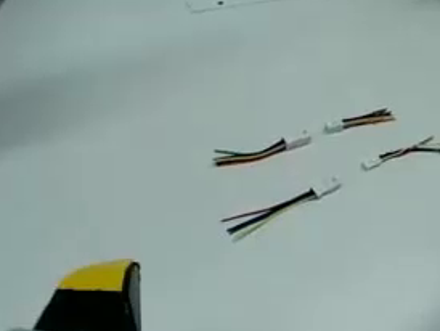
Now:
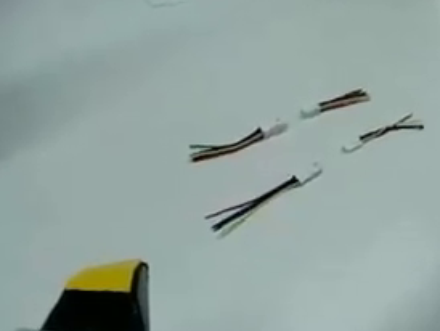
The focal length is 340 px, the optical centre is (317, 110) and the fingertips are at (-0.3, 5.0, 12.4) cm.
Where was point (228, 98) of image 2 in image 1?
[255, 108]
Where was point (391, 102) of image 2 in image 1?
[413, 124]
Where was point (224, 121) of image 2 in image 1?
[248, 129]
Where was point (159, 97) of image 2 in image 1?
[188, 100]
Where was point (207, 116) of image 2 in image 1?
[233, 123]
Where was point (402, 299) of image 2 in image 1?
[407, 319]
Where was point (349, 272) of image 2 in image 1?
[356, 287]
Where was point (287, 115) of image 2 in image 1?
[312, 129]
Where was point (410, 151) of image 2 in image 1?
[429, 174]
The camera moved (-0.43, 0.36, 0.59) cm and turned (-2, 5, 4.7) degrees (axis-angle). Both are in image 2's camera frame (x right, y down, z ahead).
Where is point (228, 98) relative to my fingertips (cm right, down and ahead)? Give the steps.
In image 1: (255, 108)
Lens distortion: small
Corrected for the turn = (255, 108) rotated by (2, -5, -4.7) degrees = (223, 102)
Parallax in x = 223 − 228 = -5 px, too small to triangulate
Depth by eye ≈ 33.3 cm
Right of the camera ≈ -9.0 cm
Down from the camera ≈ -1.1 cm
Offset = (right, down, depth) − fingertips = (-9.0, -1.1, 33.3) − (-0.3, 5.0, 12.4) = (-8.7, -6.1, 20.9) cm
Is that point where the fingertips would close? no
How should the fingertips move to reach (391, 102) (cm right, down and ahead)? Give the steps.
In image 1: (413, 124)
Lens distortion: small
Corrected for the turn = (413, 124) rotated by (2, -5, -4.7) degrees = (382, 105)
Parallax in x = 382 − 391 = -9 px, too small to triangulate
Depth by eye ≈ 35.7 cm
Right of the camera = (x − centre x) × depth ÷ focal length = (391 − 317) × 35.7 ÷ 340 = 7.8 cm
Down from the camera = (y − centre y) × depth ÷ focal length = (102 − 110) × 35.7 ÷ 340 = -0.8 cm
Offset = (right, down, depth) − fingertips = (7.8, -0.8, 35.7) − (-0.3, 5.0, 12.4) = (8.1, -5.8, 23.3) cm
Is that point where the fingertips would close? no
